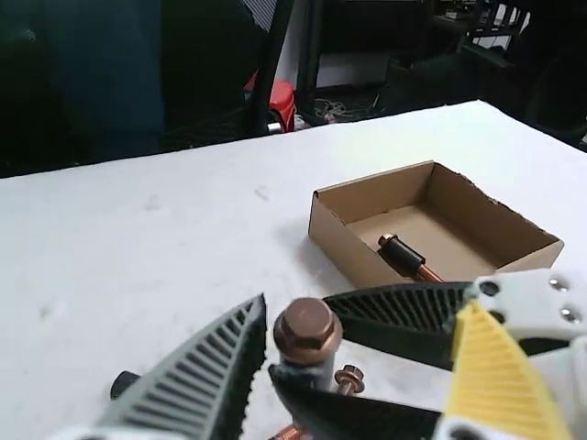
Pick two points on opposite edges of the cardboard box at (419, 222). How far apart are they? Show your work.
True span ~ 18.7 cm
Edges: (309, 230), (520, 216)
Span in the image = sqrt((520 - 309)**2 + (230 - 216)**2) = 211 px
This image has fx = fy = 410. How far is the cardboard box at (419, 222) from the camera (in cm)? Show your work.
Distance = focal length * true span / span in the image = 410 * 18.7 / 211 = 36.3 cm
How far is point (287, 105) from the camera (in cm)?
138.0
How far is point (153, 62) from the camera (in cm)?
48.3
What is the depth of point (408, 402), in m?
0.27
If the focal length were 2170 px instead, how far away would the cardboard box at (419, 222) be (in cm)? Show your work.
Distance = focal length * true span / span in the image = 2170 * 18.7 / 211 = 192.3 cm
